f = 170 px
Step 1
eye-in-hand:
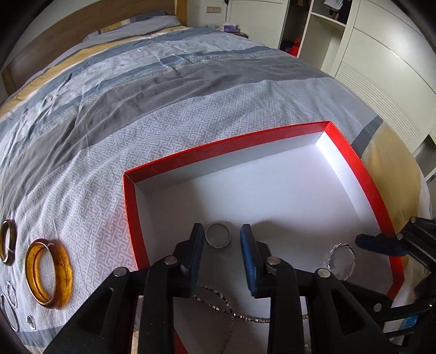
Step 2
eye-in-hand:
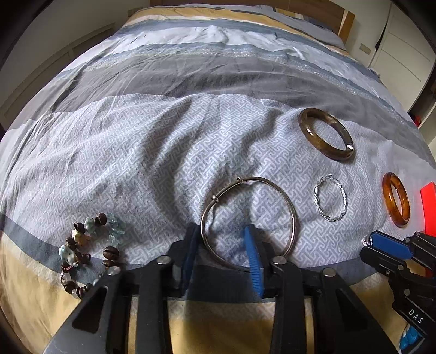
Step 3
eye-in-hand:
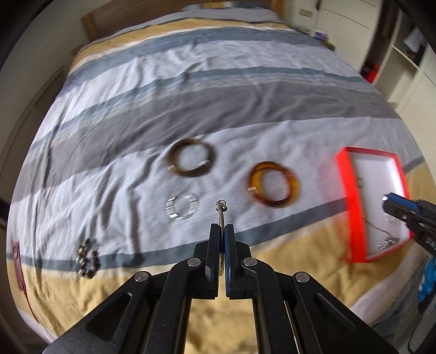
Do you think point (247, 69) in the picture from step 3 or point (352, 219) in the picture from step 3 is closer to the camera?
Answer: point (352, 219) in the picture from step 3
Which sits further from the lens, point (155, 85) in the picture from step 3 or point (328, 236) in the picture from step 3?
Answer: point (155, 85) in the picture from step 3
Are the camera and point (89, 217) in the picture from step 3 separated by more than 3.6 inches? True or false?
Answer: true
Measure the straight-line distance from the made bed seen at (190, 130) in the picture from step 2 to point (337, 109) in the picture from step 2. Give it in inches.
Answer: 8.6 inches
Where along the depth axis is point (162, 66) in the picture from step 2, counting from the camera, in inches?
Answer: 7.9 inches
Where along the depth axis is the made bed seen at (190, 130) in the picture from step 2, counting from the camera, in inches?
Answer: 5.4 inches
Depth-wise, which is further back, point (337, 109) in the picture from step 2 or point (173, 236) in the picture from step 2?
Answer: point (337, 109) in the picture from step 2
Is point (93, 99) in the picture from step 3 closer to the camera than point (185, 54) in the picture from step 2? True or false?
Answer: false
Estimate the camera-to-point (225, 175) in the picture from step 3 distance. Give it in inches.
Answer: 10.1 inches
